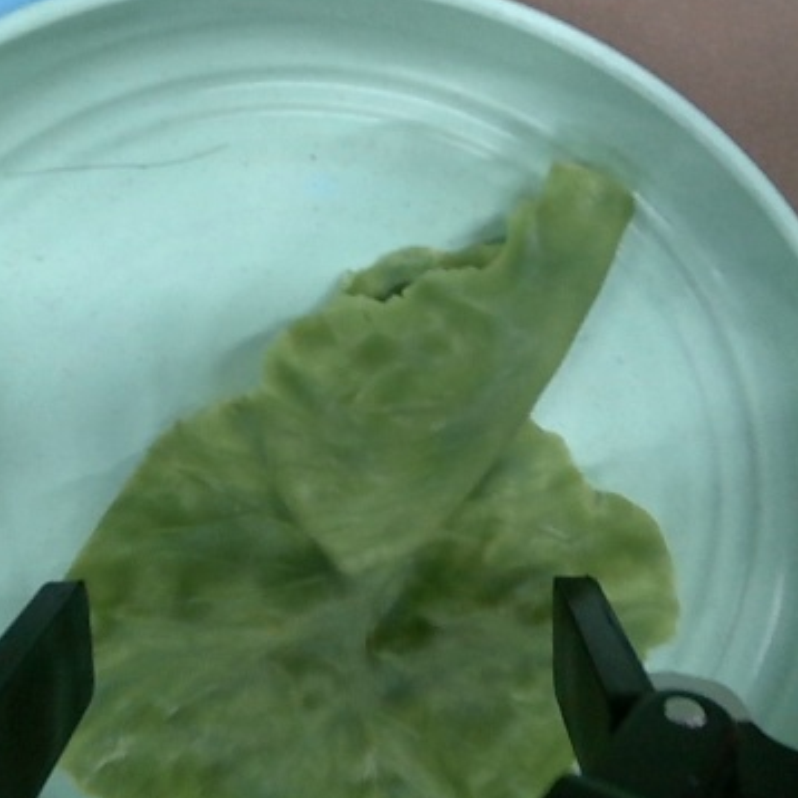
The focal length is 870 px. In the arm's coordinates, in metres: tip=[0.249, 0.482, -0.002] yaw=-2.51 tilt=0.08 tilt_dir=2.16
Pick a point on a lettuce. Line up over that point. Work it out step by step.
Lettuce: pixel (377, 524)
Spot straight below the gripper: (323, 596)
Offset right in the image ≈ 0.010 m
Offset up in the image ≈ 0.021 m
Image right, in the arm's axes = (cos(yaw), sin(yaw)) = (cos(-2.51), sin(-2.51)) = (-0.807, -0.590)
Image up, in the arm's axes = (-sin(yaw), cos(yaw)) = (0.590, -0.807)
Move = offset right · image right + offset up · image up = 0.010 · (-0.807, -0.590) + 0.021 · (0.590, -0.807) = (0.004, -0.023) m
Target = tip + move = (0.249, 0.482) + (0.004, -0.023) = (0.253, 0.459) m
Length of the move = √(0.004² + (-0.023)²) = 0.023 m
Lined up already (within 0.02 m)? 0.023 ≥ 0.02, so no
